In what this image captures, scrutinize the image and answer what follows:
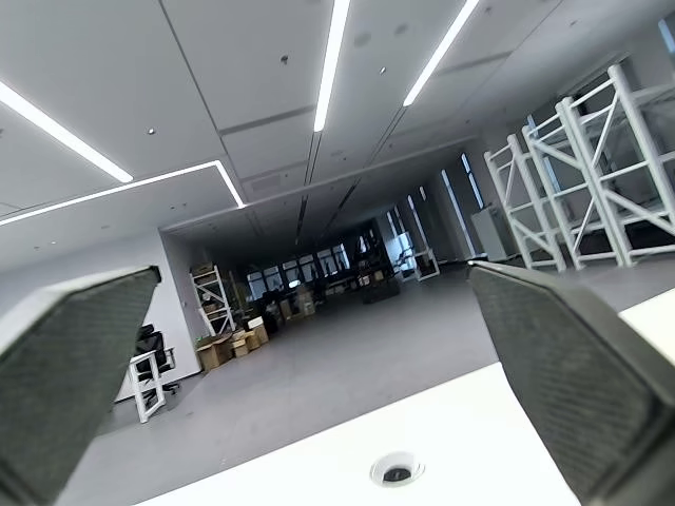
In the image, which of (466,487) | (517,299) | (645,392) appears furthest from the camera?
(466,487)

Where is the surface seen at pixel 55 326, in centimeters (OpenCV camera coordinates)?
(-5.1, 1.1, 5.8)

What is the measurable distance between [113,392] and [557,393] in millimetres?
96

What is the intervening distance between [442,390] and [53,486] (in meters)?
0.558

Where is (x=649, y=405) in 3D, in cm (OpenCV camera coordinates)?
(4.5, 2.0, 4.5)

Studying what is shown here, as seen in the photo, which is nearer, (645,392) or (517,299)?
(645,392)

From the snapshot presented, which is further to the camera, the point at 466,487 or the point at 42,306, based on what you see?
the point at 466,487

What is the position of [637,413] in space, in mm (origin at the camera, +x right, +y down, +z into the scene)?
(45, 22, 47)

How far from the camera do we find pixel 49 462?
2.22 inches

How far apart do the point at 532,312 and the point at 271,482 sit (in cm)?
47.2

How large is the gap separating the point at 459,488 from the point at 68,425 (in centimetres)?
35.0

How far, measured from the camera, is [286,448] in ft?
1.684

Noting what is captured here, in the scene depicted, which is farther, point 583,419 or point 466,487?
point 466,487

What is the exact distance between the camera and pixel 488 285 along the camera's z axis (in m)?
0.084

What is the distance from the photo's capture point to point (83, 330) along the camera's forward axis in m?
0.065

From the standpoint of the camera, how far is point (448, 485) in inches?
12.38

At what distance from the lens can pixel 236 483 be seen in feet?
1.489

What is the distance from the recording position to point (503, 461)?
32.4 cm

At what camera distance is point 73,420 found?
62 mm

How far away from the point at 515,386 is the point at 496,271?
0.094ft

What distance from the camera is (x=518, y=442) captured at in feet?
1.134

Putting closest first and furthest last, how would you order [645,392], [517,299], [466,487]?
[645,392] → [517,299] → [466,487]
